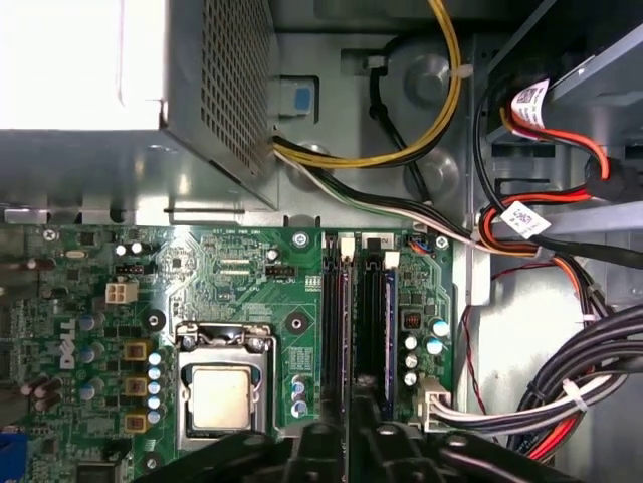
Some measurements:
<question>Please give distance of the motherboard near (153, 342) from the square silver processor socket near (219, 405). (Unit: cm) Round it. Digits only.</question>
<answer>5</answer>
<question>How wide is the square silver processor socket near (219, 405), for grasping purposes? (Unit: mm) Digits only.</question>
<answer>31</answer>
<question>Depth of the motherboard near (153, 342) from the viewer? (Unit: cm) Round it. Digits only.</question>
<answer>21</answer>
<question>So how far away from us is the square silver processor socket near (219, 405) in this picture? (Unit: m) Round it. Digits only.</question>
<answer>0.20</answer>
